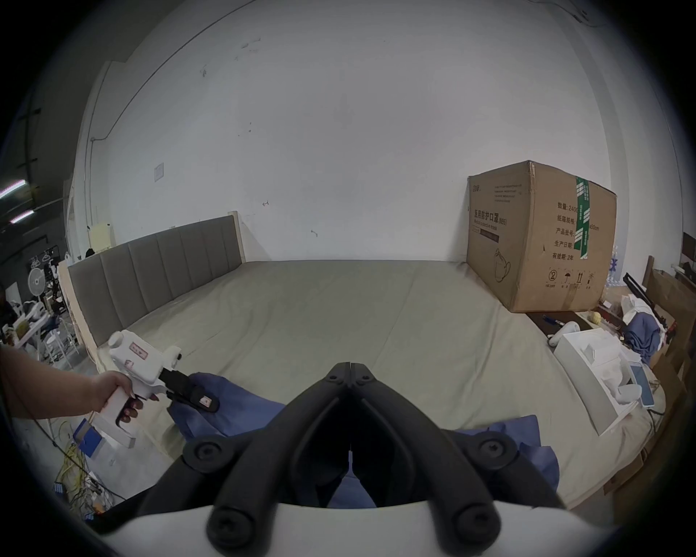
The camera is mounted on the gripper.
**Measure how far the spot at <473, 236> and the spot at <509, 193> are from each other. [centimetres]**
43.2 centimetres.

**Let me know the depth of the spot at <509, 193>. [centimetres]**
54.2 centimetres.

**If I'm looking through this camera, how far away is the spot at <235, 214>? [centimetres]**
129.0 centimetres.

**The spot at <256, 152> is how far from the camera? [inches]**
44.2 inches.

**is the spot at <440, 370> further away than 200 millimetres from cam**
Yes.

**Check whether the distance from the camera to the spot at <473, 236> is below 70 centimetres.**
No.

